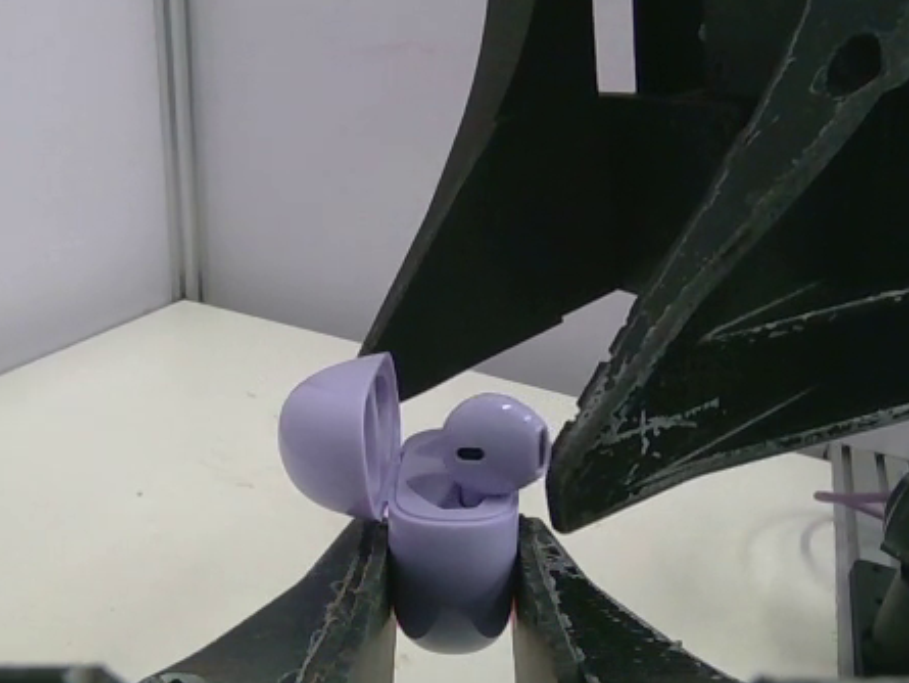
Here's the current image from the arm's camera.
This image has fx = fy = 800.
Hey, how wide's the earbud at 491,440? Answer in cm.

Approximately 1.8 cm.

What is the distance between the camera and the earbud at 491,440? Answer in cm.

Approximately 12.7 cm.

